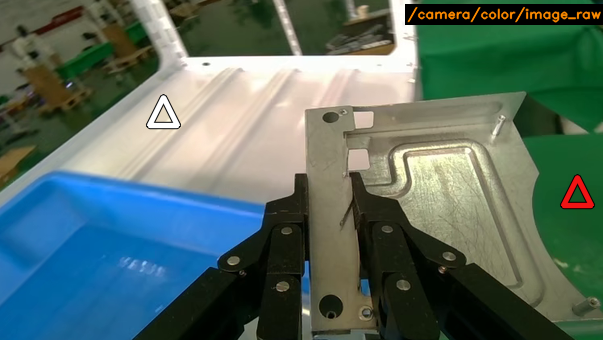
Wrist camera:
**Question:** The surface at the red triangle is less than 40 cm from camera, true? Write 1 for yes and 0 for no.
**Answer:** 0

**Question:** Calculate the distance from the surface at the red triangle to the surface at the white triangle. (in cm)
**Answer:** 78 cm

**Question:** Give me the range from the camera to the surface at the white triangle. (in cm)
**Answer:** 69 cm

